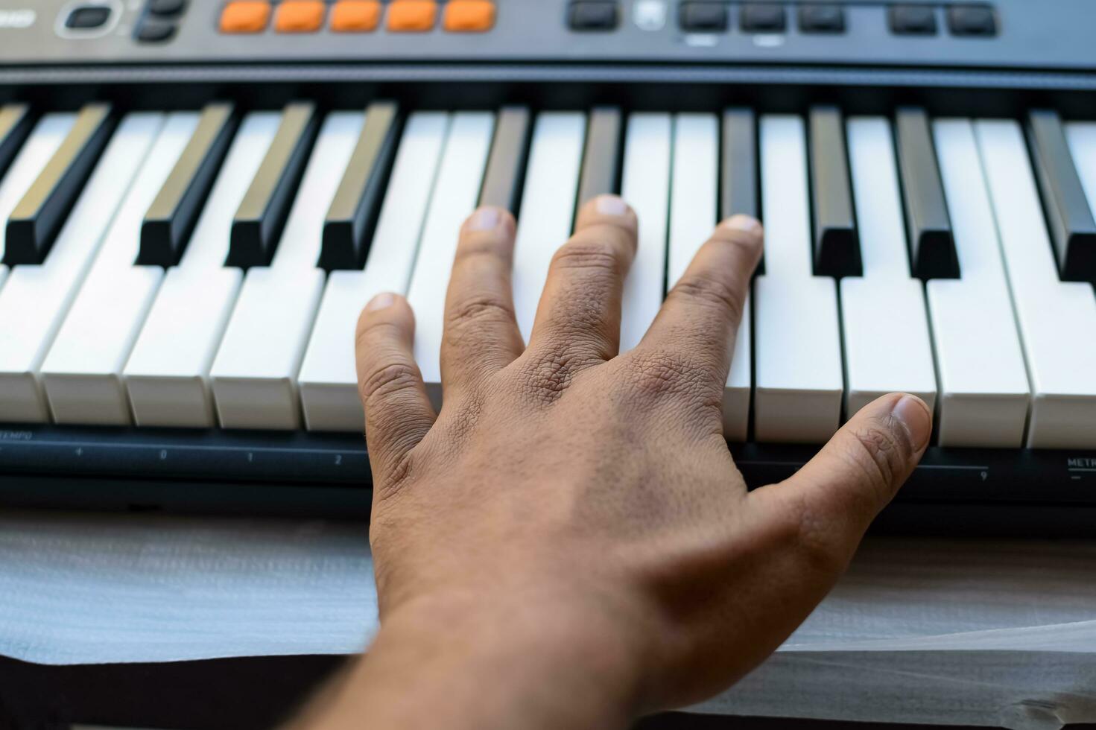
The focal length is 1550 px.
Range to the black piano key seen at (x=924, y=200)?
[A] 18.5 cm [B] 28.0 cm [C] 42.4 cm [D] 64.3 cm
C
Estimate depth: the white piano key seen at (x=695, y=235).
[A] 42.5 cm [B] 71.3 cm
A
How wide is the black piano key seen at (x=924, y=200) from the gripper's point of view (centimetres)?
1.0 cm
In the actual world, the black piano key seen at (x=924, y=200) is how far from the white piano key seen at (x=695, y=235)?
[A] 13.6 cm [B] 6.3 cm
B
